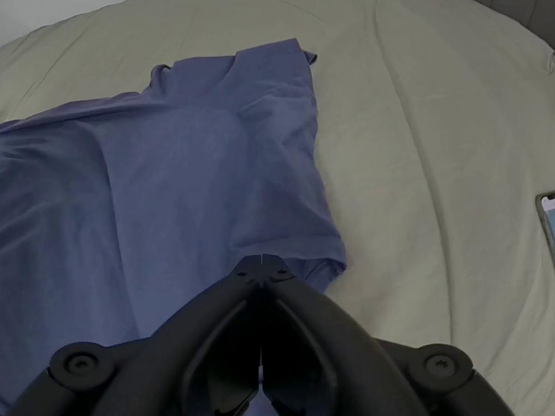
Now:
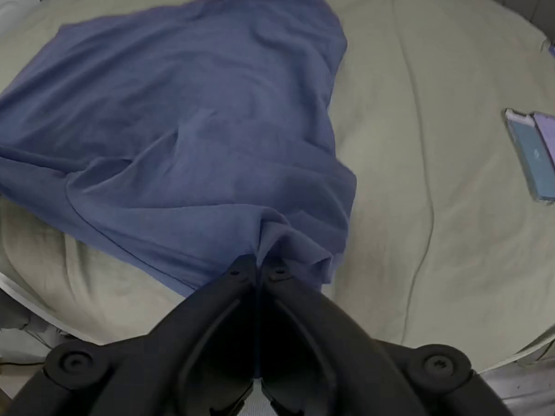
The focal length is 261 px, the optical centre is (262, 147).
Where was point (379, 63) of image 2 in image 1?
[383, 173]
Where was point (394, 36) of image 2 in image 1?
[394, 103]
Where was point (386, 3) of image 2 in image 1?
[369, 38]
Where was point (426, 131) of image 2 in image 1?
[456, 294]
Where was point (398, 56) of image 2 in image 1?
[407, 147]
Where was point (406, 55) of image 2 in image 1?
[417, 140]
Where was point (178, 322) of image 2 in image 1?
on the gripper
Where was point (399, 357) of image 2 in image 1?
on the gripper
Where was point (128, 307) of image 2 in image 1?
out of view
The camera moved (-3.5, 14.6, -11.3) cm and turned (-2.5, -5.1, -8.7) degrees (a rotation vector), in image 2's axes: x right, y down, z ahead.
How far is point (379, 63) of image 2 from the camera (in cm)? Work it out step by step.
Same point in image 1: (383, 173)
Lens distortion: too large to triangulate
Depth ~ 32.2 cm
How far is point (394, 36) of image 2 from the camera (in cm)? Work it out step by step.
Same point in image 1: (394, 103)
Lens distortion: too large to triangulate
Depth ~ 36.9 cm
